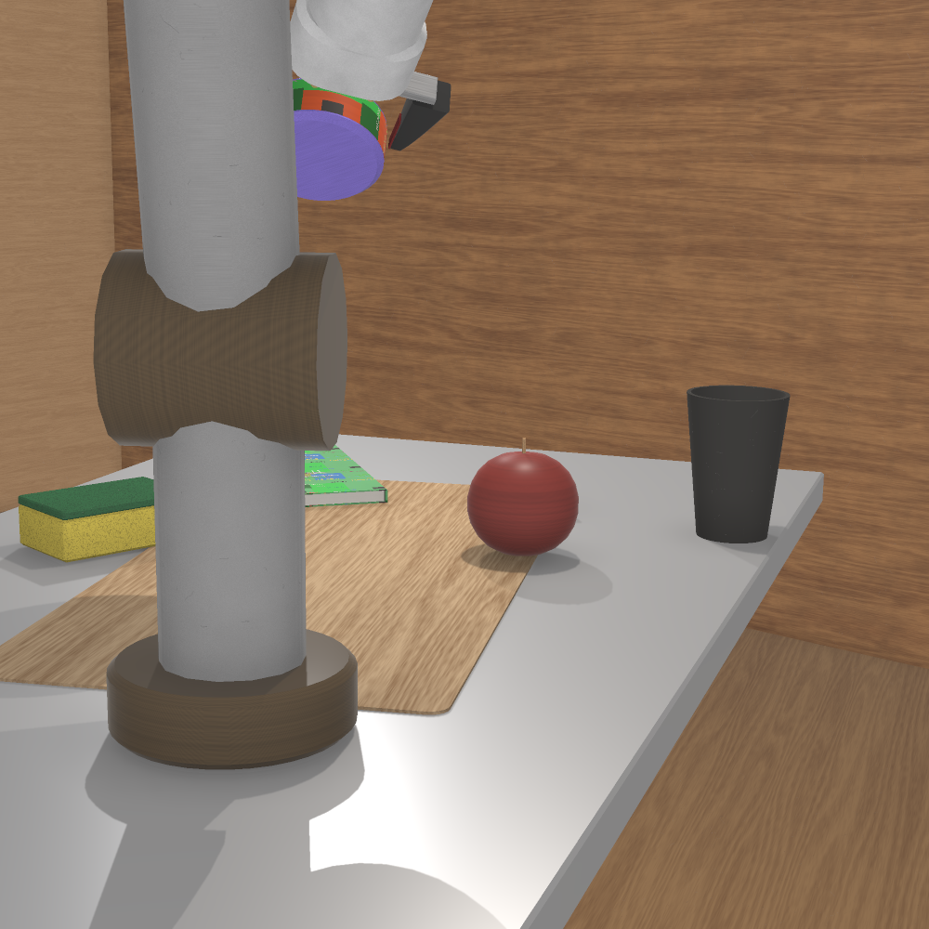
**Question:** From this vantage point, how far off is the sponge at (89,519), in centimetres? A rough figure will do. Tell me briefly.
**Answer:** 109 centimetres.

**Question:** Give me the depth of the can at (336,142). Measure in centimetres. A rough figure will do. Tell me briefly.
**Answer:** About 99 centimetres.

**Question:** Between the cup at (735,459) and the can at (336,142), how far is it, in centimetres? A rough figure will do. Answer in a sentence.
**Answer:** It comes to 37 centimetres.

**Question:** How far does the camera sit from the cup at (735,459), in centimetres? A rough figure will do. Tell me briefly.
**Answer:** Somewhere near 115 centimetres.

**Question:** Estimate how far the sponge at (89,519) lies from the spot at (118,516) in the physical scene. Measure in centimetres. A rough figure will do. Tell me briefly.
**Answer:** Estimated: 2 centimetres.

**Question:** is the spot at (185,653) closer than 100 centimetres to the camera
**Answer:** Yes.

